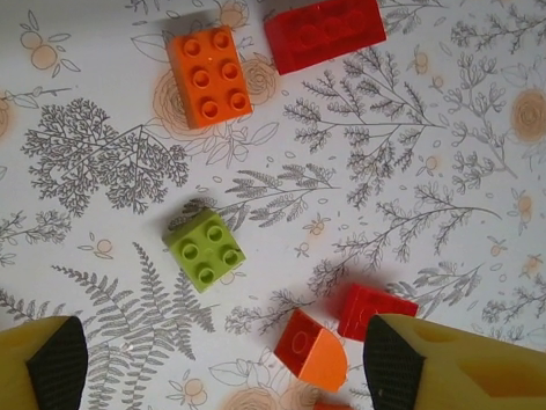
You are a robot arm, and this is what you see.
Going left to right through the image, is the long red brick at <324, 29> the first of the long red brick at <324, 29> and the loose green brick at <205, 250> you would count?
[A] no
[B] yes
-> A
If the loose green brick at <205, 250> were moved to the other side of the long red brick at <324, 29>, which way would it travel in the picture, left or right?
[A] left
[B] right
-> B
